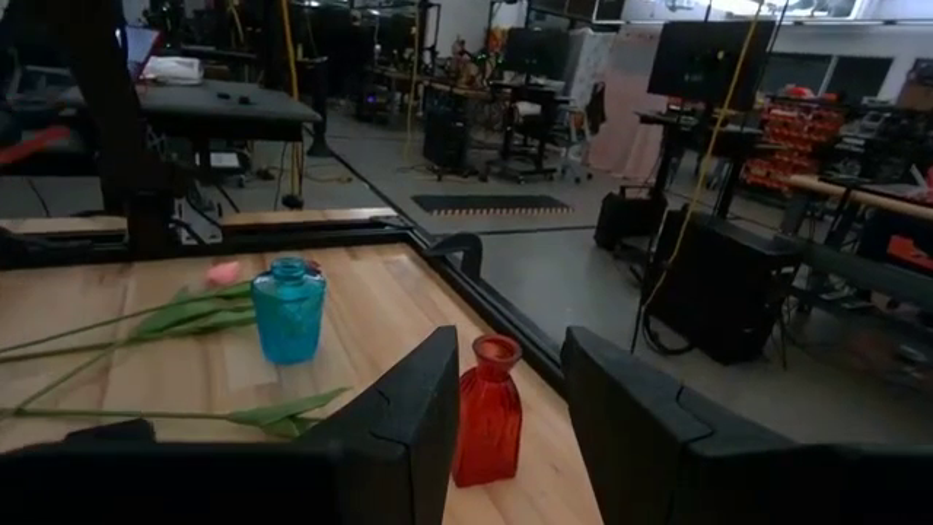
how far the leaf at pixel (260, 416) from the blue vase at pixel (289, 286)
Measure in m. A rough figure will do. Reply in plain English.

About 0.12 m.

In the real world, how long is the blue vase at pixel (289, 286), in m? A rough figure will do. Reply in plain English.

It comes to about 0.10 m.

Please report the distance between the lens and the leaf at pixel (260, 416). Measure in m. A rough figure will do. Reply in plain English.

It's about 0.39 m away.

To grasp the blue vase at pixel (289, 286), what opening width is needed, in m? A rough figure will do. Reply in plain English.

Just about 0.06 m.

